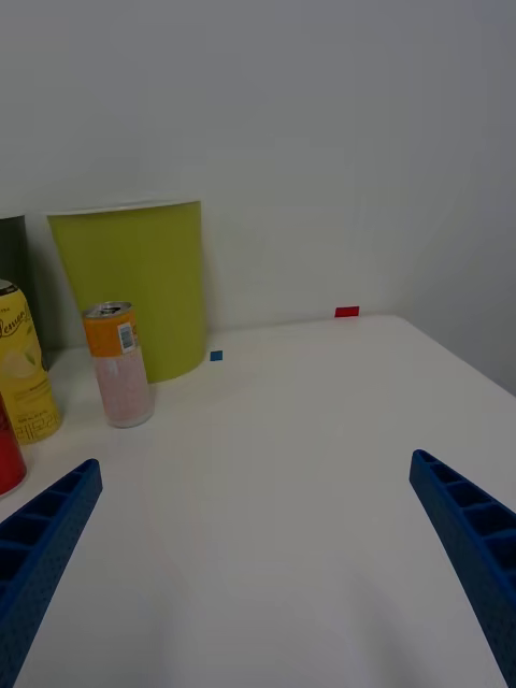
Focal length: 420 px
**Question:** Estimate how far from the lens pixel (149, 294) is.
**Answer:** It's about 20.6 inches away.

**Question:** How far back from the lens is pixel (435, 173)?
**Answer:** Roughly 26.6 inches.

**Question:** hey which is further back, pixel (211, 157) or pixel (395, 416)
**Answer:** Pixel (211, 157) is the farther one.

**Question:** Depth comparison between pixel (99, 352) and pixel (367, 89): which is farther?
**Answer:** It would be pixel (367, 89).

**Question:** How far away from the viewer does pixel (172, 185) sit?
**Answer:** Its depth is about 25.3 inches.

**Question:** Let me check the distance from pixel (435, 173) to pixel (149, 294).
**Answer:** About 19.5 inches apart.

